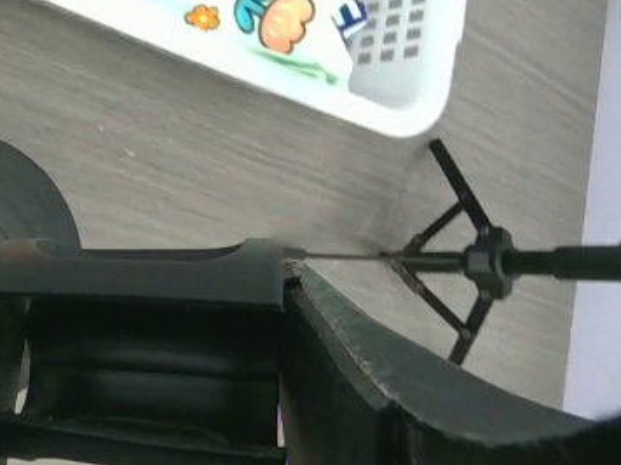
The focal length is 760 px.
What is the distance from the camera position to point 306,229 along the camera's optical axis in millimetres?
475

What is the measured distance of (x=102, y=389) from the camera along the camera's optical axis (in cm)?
11.7

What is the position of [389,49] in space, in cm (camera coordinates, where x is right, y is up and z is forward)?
(4.1, 9.9, 41.4)

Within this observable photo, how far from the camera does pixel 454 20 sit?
15.94 inches

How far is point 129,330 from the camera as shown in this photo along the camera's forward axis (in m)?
0.118

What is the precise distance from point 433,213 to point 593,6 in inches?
11.12

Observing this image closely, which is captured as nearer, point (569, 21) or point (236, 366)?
point (236, 366)

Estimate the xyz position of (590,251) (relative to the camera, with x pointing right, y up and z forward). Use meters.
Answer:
(0.137, -0.009, 0.413)

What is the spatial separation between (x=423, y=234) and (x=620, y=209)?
258 millimetres

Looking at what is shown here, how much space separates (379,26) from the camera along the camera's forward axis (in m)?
0.422

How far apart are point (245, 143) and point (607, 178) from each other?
15.19 inches

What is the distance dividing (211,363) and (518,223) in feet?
1.731

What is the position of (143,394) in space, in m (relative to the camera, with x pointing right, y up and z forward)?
(-0.026, -0.025, 0.116)

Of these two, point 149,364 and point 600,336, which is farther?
point 600,336

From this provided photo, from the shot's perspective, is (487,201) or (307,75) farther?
(487,201)

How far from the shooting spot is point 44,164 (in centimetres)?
36.2

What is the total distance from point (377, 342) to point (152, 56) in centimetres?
33.5

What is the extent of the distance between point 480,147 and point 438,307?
14.3 cm

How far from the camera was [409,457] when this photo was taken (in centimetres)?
7.4

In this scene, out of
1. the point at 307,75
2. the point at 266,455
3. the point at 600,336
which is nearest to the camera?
the point at 266,455

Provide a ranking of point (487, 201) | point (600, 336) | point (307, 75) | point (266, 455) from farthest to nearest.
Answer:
point (600, 336)
point (487, 201)
point (307, 75)
point (266, 455)

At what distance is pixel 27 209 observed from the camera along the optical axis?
0.941ft

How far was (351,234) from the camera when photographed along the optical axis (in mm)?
500
